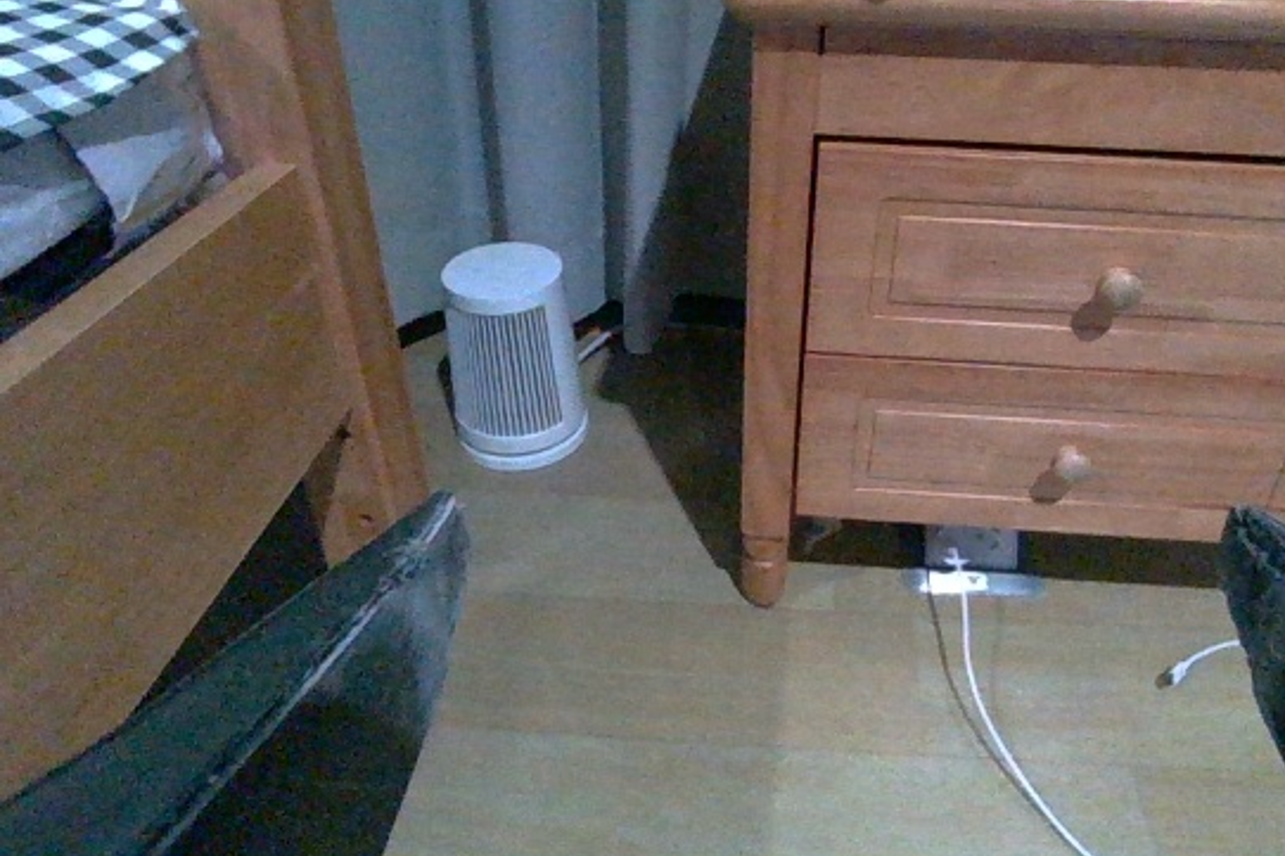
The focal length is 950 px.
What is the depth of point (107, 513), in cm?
36.0
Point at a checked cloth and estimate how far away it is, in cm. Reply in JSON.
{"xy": [72, 17], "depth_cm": 40.0}
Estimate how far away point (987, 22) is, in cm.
47.7
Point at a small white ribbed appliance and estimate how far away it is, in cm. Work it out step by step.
Pixel: (515, 354)
Endpoints: (450, 365), (574, 346)
Apparent span = sqrt((574 - 450)^2 + (365 - 346)^2) = 125 px
Physical span: about 11.8 cm
Distance from the camera = focal length * physical span / apparent span = 950 * 11.8 / 125 = 89.7 cm
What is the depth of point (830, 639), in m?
0.73
